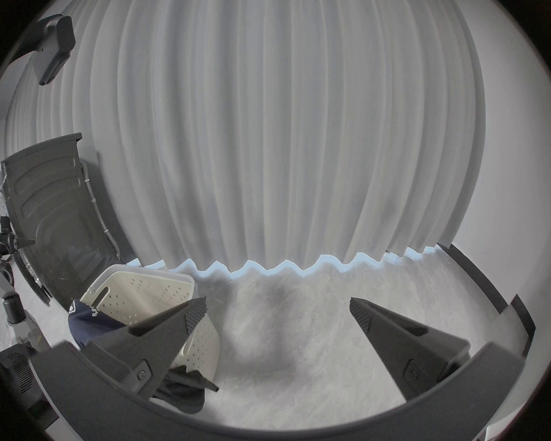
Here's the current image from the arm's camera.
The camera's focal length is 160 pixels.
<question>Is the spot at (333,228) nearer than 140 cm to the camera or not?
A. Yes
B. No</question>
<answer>A. Yes</answer>
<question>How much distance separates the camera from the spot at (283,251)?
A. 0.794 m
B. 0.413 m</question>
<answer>A. 0.794 m</answer>
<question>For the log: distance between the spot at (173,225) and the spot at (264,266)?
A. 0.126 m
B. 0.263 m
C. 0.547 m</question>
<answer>C. 0.547 m</answer>
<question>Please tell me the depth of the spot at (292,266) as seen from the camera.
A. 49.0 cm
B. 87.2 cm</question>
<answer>B. 87.2 cm</answer>
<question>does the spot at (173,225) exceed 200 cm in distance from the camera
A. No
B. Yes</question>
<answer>A. No</answer>
